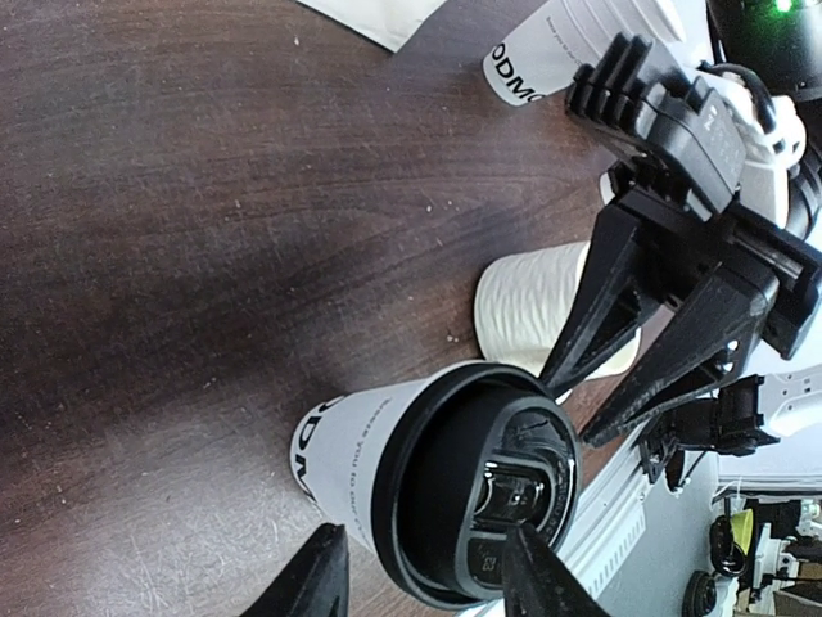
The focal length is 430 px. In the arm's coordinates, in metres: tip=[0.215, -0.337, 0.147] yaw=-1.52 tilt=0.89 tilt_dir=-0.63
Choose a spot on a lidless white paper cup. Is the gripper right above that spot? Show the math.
Lidless white paper cup: at (569, 35)
Where the gripper would land: (370, 524)
Offset right in the picture ~ 0.165 m
Offset up in the picture ~ 0.320 m
Picture right, in the arm's axes = (cos(yaw), sin(yaw)) = (cos(-1.52), sin(-1.52)) = (0.051, -0.999)
Picture up, in the arm's axes = (-sin(yaw), cos(yaw)) = (0.999, 0.051)
Move = offset right * picture right + offset up * picture up = 0.165 * (0.051, -0.999) + 0.320 * (0.999, 0.051) = (0.328, -0.149) m
New position = tip + move = (0.215, -0.337) + (0.328, -0.149) = (0.543, -0.486) m
Length of the move = sqrt(0.328**2 + (-0.149)**2) = 0.360 m
Lined up (within 0.02 m)? 0.360 >= 0.02, so no
